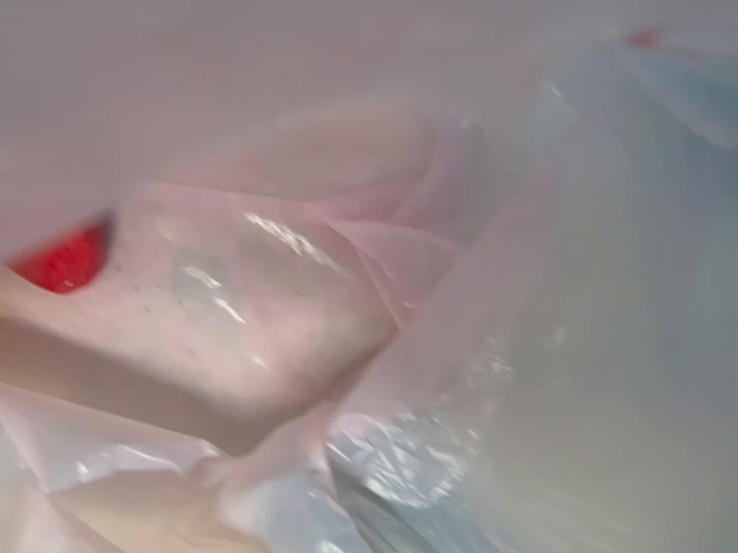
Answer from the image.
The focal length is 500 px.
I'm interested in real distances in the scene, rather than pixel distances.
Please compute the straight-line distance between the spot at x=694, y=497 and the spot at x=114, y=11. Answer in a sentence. The real-world distance between the spot at x=694, y=497 and the spot at x=114, y=11 is approximately 36.7 cm.
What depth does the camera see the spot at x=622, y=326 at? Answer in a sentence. The spot at x=622, y=326 appears at a camera distance of 27.6 cm.
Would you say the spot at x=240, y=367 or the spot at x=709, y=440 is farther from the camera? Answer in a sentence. Of the spot at x=240, y=367 and the spot at x=709, y=440, the camera is farther from the spot at x=709, y=440.
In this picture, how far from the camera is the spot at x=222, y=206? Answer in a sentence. Measured from the camera, the spot at x=222, y=206 is 24.6 cm away.
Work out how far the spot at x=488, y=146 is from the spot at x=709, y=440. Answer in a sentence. Between the spot at x=488, y=146 and the spot at x=709, y=440, the distance is 17.4 cm.
